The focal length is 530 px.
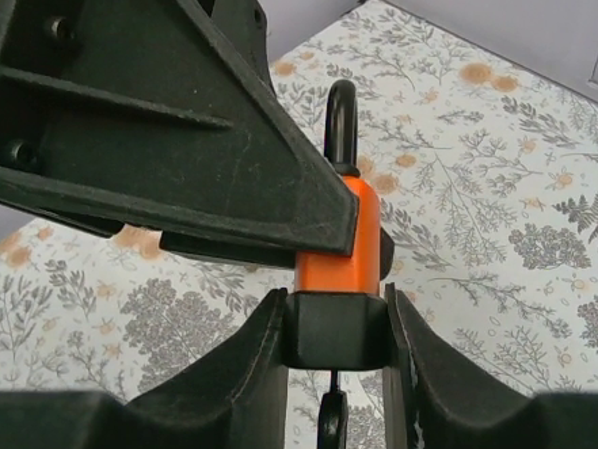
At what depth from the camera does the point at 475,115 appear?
600 mm

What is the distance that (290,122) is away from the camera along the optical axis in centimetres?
11.5

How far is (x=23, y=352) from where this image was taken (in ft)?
1.837

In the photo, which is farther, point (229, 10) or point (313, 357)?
point (229, 10)

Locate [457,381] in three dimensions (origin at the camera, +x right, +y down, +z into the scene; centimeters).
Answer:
(2.5, 2.5, 8.2)

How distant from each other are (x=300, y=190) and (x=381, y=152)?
1.649 ft

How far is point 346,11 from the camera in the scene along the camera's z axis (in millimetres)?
847

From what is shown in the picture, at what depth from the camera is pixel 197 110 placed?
0.396 ft

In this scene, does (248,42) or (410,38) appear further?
(410,38)

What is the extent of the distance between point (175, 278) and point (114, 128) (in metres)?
0.459

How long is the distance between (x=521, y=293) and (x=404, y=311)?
1.245 ft

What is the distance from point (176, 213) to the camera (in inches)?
4.53

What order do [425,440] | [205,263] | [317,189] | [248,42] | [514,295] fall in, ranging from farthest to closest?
1. [205,263]
2. [514,295]
3. [248,42]
4. [317,189]
5. [425,440]

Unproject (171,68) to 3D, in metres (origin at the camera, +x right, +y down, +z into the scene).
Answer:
(-0.029, -0.035, 0.124)

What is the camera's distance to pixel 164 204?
117 mm

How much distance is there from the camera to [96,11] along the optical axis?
131 mm

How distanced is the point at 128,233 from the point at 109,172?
0.523 m

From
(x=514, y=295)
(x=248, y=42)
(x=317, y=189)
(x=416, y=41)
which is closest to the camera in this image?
(x=317, y=189)

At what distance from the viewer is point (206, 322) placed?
0.525 m

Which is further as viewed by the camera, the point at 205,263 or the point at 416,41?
the point at 416,41

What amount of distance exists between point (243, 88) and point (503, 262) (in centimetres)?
42.0

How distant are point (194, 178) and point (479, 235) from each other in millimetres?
435

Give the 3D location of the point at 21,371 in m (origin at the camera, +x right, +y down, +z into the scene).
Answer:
(-0.275, 0.146, 0.547)
